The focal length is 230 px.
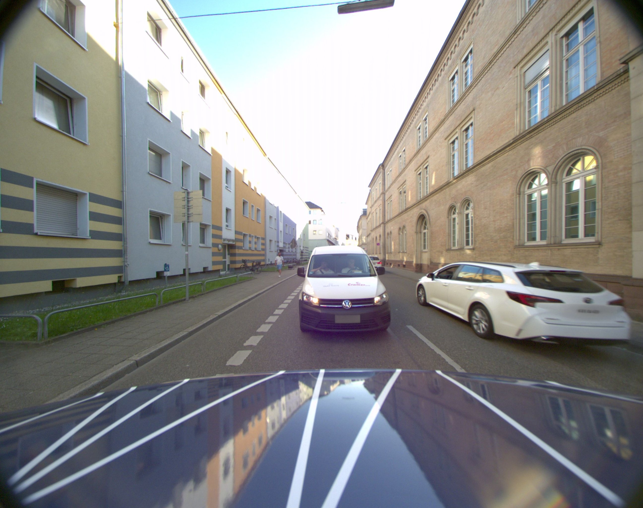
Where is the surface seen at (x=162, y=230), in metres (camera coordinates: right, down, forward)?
(-7.16, -1.18, 10.09)

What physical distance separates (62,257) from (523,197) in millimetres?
14923

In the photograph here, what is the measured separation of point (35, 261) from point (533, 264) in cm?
1462

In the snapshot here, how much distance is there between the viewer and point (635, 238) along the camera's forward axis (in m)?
4.98

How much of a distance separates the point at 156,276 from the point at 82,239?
3.43 metres

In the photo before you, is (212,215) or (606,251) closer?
(606,251)

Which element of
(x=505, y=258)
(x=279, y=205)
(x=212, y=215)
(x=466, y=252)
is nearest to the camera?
(x=505, y=258)

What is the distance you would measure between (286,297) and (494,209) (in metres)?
9.76

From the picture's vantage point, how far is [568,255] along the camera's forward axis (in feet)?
22.2

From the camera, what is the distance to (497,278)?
4.15 m

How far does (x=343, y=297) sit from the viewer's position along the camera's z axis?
13.3ft

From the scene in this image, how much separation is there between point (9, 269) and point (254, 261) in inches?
619

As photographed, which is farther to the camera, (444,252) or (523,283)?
(444,252)

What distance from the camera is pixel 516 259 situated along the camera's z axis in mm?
8753

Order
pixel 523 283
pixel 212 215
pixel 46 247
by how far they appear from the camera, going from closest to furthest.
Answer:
pixel 523 283
pixel 46 247
pixel 212 215

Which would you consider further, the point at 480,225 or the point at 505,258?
the point at 480,225

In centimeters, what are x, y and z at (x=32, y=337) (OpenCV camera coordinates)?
(-460, 128, 358)

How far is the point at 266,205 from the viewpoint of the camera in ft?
80.1

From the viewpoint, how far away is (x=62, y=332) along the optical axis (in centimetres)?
420

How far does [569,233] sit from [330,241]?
7063 cm

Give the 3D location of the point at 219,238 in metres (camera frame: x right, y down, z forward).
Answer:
(-6.59, -1.12, 14.38)

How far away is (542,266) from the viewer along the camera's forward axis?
765cm

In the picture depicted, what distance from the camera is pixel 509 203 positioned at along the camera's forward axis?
907cm
